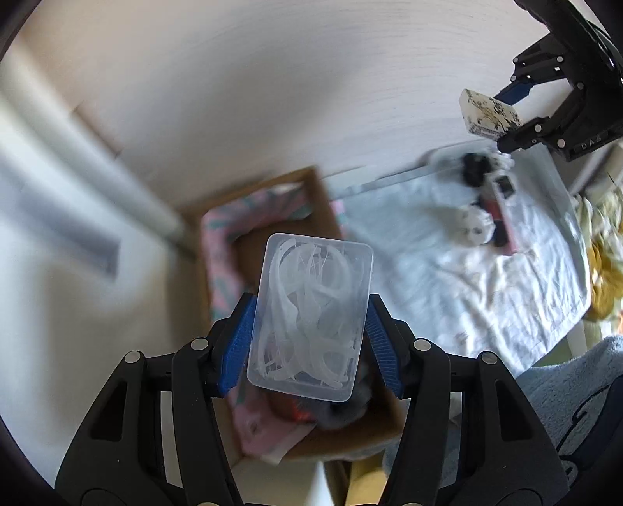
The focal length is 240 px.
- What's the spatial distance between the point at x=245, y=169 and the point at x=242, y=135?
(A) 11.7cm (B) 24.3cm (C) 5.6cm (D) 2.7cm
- (C)
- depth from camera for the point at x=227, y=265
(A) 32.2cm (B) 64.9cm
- (A)
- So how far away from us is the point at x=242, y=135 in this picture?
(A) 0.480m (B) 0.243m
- (B)
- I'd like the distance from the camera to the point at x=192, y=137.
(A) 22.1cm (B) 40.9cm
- (A)
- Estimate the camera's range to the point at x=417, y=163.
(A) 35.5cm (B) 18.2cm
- (A)
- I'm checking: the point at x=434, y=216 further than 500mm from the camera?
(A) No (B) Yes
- (A)
